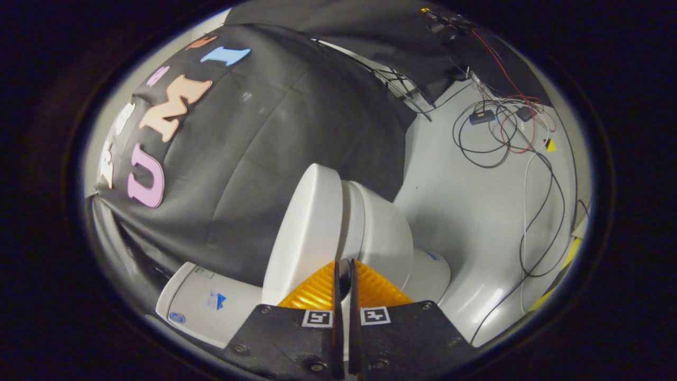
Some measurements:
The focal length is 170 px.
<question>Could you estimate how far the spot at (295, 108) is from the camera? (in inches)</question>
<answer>22.9in from the camera.</answer>
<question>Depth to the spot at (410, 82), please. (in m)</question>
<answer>Around 0.824m.</answer>
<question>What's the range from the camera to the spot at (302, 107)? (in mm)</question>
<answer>Maybe 591mm.</answer>
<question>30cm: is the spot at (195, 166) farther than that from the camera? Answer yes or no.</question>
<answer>Yes.</answer>
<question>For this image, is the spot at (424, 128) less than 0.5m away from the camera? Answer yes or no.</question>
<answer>No.</answer>
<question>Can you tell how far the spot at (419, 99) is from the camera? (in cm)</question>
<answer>It's about 101.0cm away.</answer>
